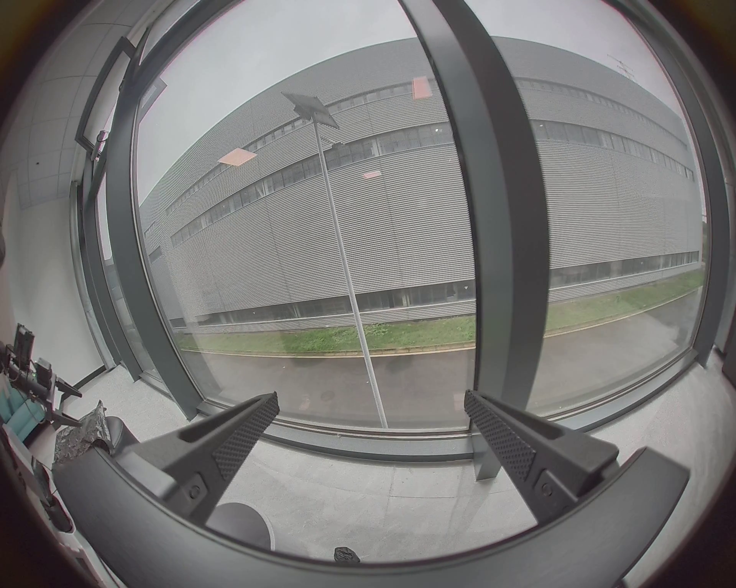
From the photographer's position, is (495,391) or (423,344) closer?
(495,391)

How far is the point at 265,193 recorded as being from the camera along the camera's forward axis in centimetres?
43.6

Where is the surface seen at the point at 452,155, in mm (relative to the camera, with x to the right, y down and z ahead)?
(170, -279, 327)

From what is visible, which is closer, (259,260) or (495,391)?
(495,391)

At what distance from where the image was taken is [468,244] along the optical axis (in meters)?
0.38

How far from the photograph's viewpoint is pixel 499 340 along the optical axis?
0.32m

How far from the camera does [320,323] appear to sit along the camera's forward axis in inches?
20.76

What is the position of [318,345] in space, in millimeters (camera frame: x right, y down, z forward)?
(-141, 145, 554)

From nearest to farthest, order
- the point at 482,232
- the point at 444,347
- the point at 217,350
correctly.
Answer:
the point at 482,232
the point at 444,347
the point at 217,350

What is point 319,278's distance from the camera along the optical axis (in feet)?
1.59

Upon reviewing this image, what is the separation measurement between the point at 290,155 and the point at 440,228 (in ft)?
1.26

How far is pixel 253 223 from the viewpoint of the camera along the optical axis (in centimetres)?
47.3

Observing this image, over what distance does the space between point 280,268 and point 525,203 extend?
529 mm

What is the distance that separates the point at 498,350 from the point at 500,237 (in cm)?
20.5

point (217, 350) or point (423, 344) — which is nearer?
point (423, 344)

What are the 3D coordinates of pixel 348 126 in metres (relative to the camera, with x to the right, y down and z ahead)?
(-0.041, -0.362, 0.347)

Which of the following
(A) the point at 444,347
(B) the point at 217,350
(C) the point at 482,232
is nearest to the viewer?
(C) the point at 482,232

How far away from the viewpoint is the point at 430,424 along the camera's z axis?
56.5 cm

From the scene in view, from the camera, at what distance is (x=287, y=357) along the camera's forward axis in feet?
1.97

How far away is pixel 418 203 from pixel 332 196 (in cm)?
18.9

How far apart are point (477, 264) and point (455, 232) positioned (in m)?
0.08

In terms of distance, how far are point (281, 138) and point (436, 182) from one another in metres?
0.38

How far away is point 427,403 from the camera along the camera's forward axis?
1.762 feet
